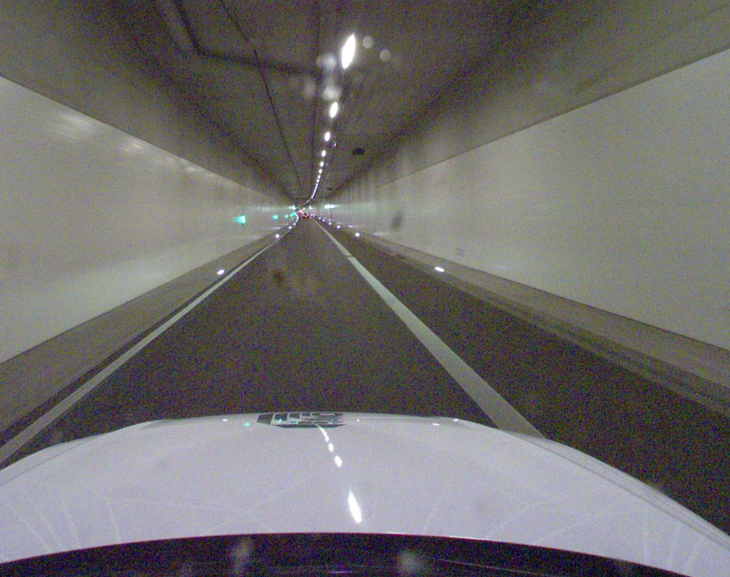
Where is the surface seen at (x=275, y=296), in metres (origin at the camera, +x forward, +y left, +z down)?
(9.80, 1.73, 0.14)

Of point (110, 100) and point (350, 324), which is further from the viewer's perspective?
point (110, 100)

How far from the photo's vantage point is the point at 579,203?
8651 millimetres

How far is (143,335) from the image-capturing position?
258 inches

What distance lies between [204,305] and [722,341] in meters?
6.97

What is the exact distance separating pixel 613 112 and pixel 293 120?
43.0ft

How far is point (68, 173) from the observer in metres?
6.62

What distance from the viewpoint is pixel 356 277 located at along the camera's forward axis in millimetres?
13059

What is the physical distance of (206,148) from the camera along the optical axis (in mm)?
16248

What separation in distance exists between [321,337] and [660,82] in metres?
5.05

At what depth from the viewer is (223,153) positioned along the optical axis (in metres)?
19.7

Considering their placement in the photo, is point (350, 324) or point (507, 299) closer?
point (350, 324)

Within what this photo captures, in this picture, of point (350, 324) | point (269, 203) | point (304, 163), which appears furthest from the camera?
point (269, 203)

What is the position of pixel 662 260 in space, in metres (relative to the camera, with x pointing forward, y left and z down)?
(6.92, -3.50, -0.38)

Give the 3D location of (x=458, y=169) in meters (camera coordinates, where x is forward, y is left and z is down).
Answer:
(14.91, -2.50, -3.29)

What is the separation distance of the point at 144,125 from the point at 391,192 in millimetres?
17913

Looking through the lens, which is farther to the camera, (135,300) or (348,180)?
(348,180)

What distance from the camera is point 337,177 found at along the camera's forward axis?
4878cm

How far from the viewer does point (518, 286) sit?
1094cm

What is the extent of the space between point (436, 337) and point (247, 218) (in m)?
21.9

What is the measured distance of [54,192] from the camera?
624cm

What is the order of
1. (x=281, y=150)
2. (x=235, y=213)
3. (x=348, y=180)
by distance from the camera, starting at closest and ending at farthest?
1. (x=235, y=213)
2. (x=281, y=150)
3. (x=348, y=180)

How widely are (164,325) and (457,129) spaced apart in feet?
33.8
